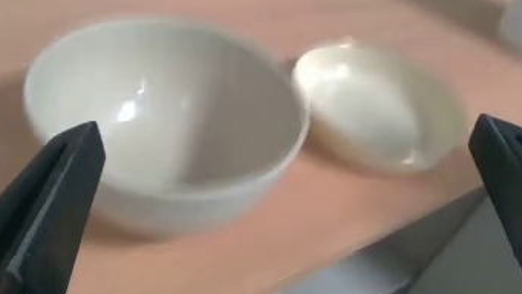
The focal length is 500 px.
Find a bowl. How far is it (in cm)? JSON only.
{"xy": [388, 114], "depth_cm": 41.9}
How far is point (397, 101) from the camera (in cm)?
43.8
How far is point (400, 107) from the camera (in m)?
0.43
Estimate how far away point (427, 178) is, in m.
0.36
